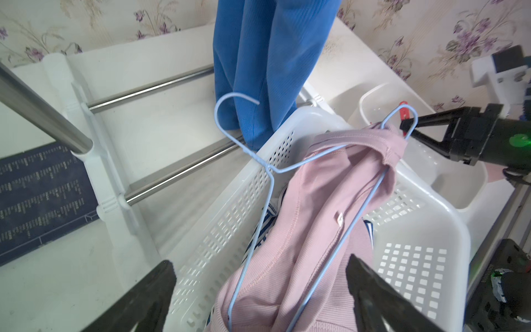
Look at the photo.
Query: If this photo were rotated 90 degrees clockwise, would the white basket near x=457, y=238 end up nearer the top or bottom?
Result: bottom
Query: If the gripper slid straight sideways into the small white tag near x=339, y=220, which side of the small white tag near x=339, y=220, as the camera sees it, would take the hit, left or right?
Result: left
